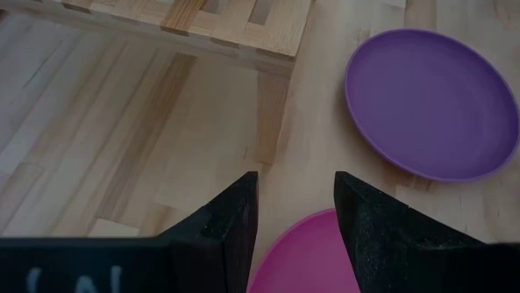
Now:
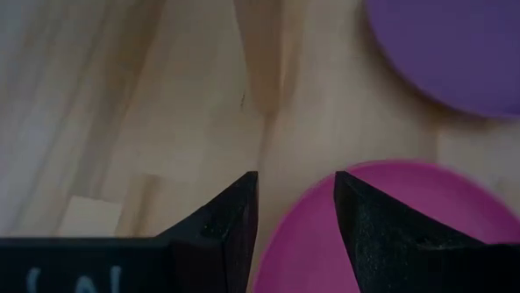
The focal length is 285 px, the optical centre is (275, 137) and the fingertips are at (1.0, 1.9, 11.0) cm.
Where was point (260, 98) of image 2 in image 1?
[261, 152]
